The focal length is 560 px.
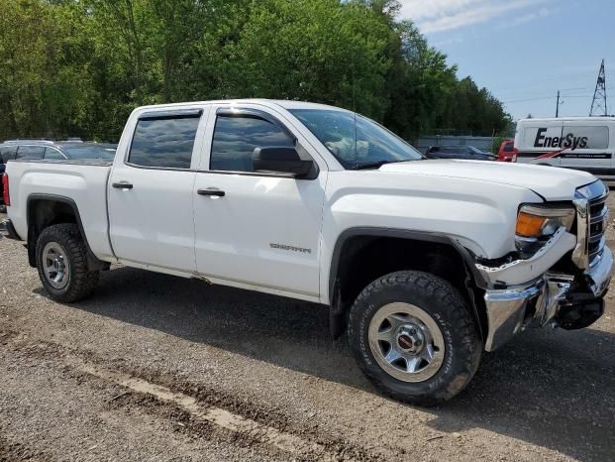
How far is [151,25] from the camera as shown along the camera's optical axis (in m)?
23.5

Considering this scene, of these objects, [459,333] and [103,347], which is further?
[103,347]

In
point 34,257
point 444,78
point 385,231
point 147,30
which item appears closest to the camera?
point 385,231

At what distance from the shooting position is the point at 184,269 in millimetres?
4666

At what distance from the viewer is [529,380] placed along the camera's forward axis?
153 inches

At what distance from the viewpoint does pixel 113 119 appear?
3379 cm

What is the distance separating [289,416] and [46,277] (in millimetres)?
3580

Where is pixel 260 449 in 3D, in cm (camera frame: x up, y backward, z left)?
(-120, -308, 26)

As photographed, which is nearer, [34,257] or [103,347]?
[103,347]

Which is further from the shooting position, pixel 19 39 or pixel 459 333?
pixel 19 39

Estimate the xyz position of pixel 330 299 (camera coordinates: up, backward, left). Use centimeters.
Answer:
(-47, -381, -16)

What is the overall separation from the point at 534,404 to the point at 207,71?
25954 mm

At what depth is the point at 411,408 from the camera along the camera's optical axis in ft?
11.6

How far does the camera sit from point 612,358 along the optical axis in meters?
4.27

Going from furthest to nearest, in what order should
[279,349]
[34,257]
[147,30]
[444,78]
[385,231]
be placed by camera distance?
[444,78]
[147,30]
[34,257]
[279,349]
[385,231]

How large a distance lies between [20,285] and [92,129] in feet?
98.2

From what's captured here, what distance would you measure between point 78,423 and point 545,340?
3578 millimetres

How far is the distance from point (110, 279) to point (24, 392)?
2.98 metres

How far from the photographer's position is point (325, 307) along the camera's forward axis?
5.55m

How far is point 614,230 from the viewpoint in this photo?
31.4 feet

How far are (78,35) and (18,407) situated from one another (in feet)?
91.7

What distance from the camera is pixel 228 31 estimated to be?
2712 centimetres

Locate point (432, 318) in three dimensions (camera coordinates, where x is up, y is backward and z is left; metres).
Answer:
(-0.53, -3.37, -0.75)
